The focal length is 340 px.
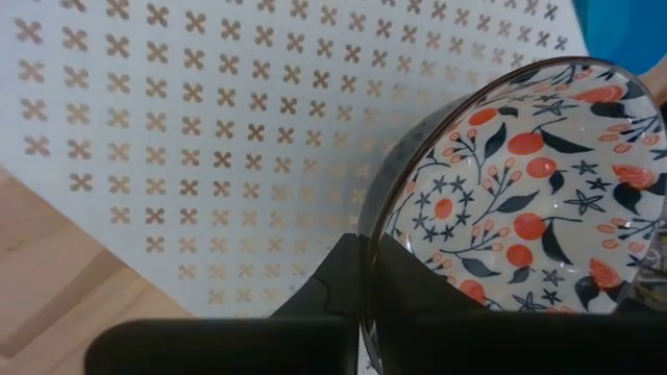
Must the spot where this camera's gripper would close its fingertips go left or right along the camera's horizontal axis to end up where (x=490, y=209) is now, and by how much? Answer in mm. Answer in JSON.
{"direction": "right", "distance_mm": 62}

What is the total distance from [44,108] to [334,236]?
113 millimetres

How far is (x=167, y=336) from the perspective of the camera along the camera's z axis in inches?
1.35

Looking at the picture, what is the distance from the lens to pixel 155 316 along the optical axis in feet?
0.884

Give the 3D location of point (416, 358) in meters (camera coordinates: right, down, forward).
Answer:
(0.016, 0.031, 0.061)

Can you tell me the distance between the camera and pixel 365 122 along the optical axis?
14.2 cm

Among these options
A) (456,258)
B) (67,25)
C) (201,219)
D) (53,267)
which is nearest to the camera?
(67,25)

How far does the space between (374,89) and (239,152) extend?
0.060 m

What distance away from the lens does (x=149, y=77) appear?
0.112m

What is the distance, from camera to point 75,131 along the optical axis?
0.109 m

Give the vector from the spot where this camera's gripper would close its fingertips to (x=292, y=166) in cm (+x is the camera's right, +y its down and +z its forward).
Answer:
(-2.6, -2.8, 2.7)

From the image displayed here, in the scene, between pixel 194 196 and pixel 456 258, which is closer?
pixel 194 196

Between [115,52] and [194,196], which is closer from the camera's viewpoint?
[115,52]

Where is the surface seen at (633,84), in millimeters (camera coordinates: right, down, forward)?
(109, -38, 121)

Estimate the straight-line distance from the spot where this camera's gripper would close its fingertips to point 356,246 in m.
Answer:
0.015

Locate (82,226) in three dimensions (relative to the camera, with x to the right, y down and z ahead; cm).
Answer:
(-8.7, 1.3, 11.7)

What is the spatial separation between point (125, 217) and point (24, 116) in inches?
1.67

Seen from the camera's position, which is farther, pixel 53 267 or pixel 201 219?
pixel 53 267

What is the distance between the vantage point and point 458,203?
14.9 cm

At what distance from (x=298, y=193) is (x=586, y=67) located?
111mm

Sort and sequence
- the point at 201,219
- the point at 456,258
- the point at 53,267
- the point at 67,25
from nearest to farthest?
the point at 67,25
the point at 201,219
the point at 456,258
the point at 53,267

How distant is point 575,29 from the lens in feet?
0.535

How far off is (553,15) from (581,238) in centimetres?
10.4

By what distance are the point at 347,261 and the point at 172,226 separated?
3.07 inches

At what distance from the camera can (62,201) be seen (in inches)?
4.45

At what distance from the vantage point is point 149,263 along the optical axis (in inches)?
5.05

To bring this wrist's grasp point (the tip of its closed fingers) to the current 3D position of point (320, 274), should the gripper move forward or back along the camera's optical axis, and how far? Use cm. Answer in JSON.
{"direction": "back", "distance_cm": 3.4}
